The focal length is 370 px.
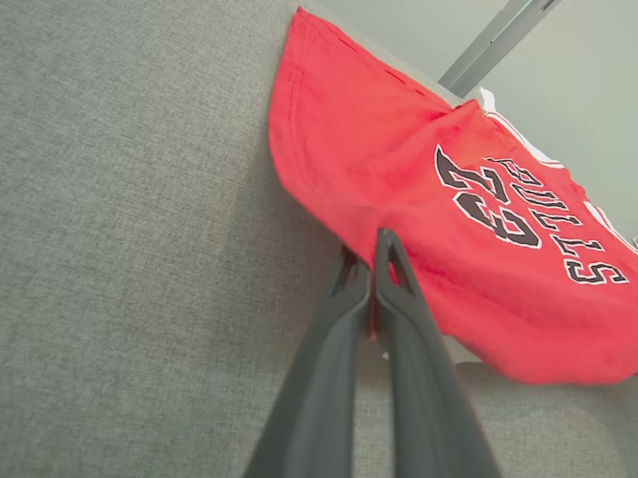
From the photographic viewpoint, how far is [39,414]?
0.407ft

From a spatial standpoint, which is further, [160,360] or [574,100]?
[574,100]

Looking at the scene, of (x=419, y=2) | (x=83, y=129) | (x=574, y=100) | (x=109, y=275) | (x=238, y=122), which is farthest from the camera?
(x=574, y=100)

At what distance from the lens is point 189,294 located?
0.517ft

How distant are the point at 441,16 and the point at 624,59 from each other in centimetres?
38.6

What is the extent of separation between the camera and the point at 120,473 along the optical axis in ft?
0.419

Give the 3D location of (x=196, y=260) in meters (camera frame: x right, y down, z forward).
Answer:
(-0.052, 0.009, 0.165)

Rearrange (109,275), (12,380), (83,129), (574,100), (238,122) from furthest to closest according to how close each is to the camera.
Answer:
1. (574,100)
2. (238,122)
3. (83,129)
4. (109,275)
5. (12,380)

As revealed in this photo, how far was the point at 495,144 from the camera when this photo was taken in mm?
350

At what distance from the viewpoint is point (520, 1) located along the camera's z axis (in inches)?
23.50

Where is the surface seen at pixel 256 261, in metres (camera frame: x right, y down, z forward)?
(-0.029, 0.010, 0.177)

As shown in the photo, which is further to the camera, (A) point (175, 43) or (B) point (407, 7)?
(B) point (407, 7)

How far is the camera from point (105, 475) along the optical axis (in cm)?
12.6

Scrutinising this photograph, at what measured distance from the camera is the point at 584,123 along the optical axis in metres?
0.756

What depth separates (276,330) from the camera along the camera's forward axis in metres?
0.168

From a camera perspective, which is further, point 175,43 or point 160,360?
point 175,43

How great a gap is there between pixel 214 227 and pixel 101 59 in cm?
10.6

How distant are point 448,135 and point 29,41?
277 mm

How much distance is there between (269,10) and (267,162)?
168 millimetres

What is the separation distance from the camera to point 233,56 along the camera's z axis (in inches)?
9.38

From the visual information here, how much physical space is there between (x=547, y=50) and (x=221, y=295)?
0.801 meters

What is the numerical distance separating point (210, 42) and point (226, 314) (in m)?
0.175

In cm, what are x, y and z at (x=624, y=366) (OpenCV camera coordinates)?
(17.0, 7.2, 18.7)
